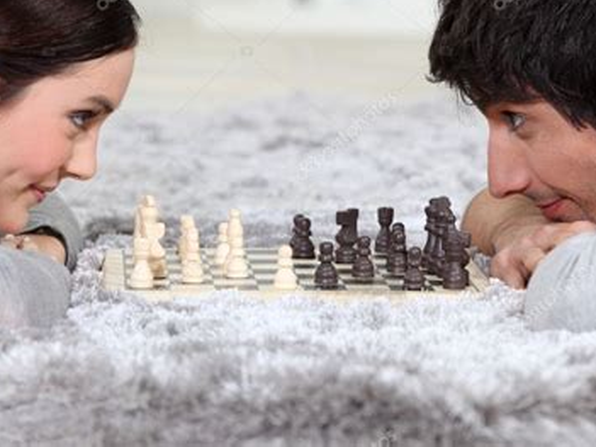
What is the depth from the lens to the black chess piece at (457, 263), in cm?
163.4
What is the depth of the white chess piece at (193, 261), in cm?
163.8
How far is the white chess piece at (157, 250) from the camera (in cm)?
165.3
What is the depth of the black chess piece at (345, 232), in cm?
171.3
